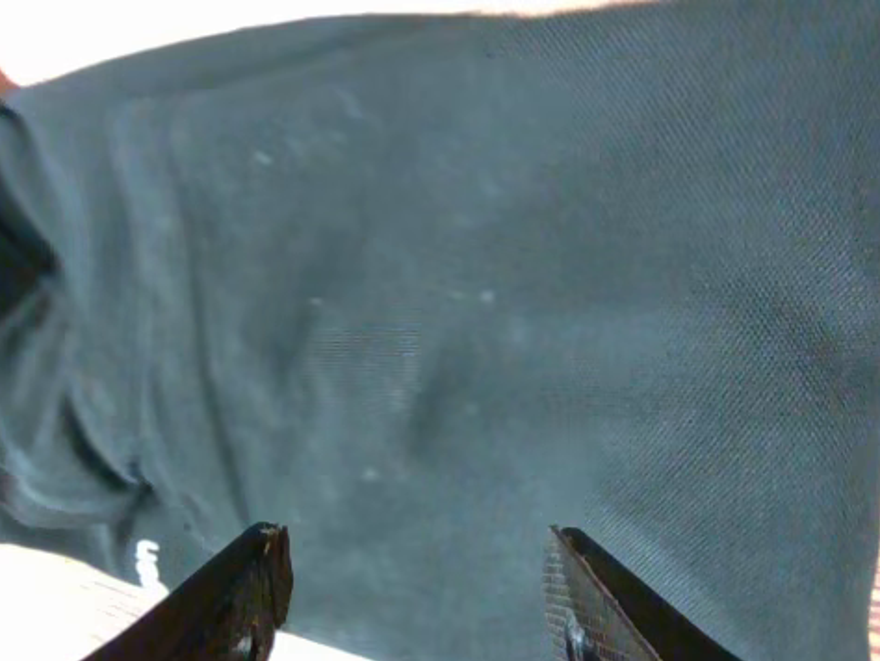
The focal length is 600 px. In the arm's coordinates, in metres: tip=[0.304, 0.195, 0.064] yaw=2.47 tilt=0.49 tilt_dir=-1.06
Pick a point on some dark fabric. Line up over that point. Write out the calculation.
Dark fabric: pixel (414, 286)
Spot straight below the gripper: (539, 405)
Gap right in the image ≈ -0.037 m
Gap up in the image ≈ 0.028 m
Image right, in the arm's axes = (cos(yaw), sin(yaw)) = (cos(2.47), sin(2.47)) = (-0.783, 0.622)
Image up, in the arm's axes = (-sin(yaw), cos(yaw)) = (-0.622, -0.783)
Move = gap right * image right + gap up * image up = -0.037 * (-0.783, 0.622) + 0.028 * (-0.622, -0.783) = (0.012, -0.045) m
Target = tip + move = (0.304, 0.195) + (0.012, -0.045) = (0.316, 0.150) m
Length of the move = sqrt(0.012^2 + (-0.045)^2) = 0.047 m
Lined up to begin with (within 0.02 m)? 0.047 >= 0.02, so no
